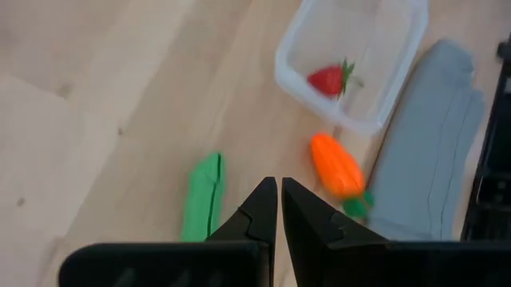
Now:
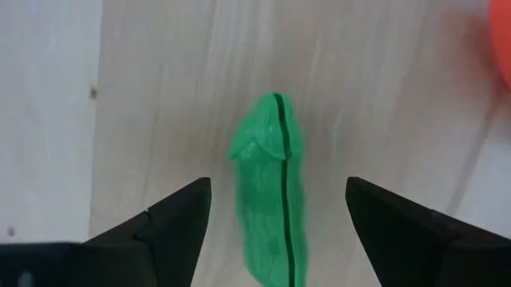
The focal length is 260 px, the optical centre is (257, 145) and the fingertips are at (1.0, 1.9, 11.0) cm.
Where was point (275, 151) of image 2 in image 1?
[213, 177]
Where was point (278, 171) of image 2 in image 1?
[211, 187]
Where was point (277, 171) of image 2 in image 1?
[211, 187]
